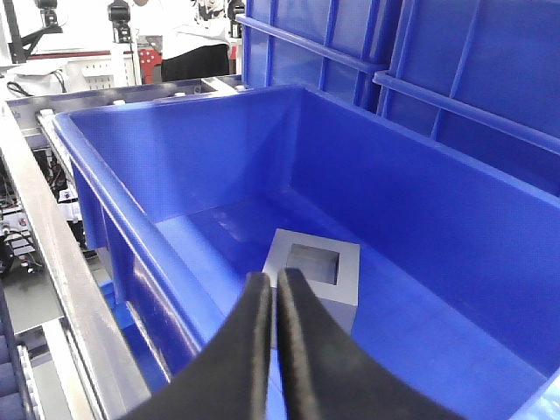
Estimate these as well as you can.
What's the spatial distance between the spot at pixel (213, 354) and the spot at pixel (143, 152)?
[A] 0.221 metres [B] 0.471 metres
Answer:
B
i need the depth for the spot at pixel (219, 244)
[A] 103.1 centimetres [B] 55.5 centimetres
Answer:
B
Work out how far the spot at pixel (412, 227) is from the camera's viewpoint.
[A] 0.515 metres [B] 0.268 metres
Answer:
A
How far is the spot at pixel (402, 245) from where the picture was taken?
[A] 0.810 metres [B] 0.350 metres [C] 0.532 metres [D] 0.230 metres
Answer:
C
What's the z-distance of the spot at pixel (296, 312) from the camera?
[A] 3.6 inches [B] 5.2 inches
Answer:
A
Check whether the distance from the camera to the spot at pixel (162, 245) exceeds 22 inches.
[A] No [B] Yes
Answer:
A
